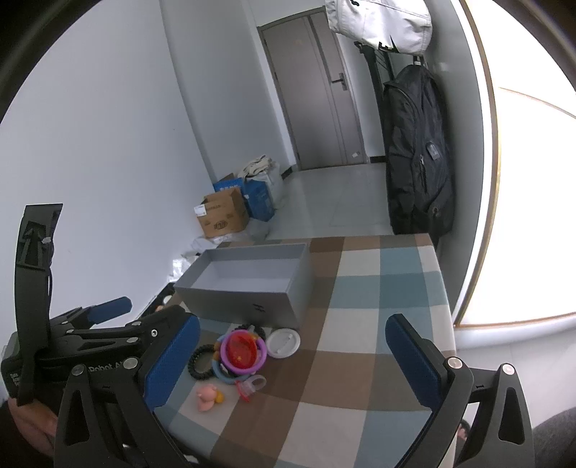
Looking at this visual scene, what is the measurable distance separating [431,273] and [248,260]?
0.901 ft

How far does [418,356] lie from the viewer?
69 mm

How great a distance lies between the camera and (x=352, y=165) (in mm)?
2400

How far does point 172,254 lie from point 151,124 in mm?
773

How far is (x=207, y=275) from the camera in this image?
1.171ft

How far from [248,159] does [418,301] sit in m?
1.91

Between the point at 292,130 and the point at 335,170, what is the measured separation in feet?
2.38

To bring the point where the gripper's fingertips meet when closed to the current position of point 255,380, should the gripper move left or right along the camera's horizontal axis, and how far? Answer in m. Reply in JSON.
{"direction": "left", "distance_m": 0.042}

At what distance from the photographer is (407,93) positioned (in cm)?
32.8

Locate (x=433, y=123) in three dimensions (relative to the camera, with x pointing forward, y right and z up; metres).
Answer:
(0.339, 0.289, 0.264)

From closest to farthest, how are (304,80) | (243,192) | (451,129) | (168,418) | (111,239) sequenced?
(168,418), (451,129), (111,239), (243,192), (304,80)

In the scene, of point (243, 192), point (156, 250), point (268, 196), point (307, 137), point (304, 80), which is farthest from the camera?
point (307, 137)

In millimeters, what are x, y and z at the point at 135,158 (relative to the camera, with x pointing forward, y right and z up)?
(869, -826, 482)

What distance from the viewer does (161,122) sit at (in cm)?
96.6

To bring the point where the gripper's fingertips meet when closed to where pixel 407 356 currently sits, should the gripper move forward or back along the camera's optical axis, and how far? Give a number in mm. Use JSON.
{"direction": "back", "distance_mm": 52}

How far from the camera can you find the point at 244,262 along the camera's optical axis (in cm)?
35.0

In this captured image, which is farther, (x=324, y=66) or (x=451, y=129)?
(x=324, y=66)

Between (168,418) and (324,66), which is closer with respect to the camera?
(168,418)

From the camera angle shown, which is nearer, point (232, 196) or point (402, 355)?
point (402, 355)

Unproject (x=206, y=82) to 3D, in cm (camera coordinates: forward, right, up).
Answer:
(125.0, -67.0, 128.8)

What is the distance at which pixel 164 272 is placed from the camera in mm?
1084

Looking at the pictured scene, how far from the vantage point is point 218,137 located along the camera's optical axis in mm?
1470

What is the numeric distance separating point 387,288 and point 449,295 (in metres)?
0.33

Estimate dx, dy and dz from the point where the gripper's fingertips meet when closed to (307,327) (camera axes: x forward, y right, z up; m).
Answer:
(0.127, 0.015, -0.056)

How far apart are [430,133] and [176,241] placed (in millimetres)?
1274

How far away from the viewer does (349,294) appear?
0.28 metres

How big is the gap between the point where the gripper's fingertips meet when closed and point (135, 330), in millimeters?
101
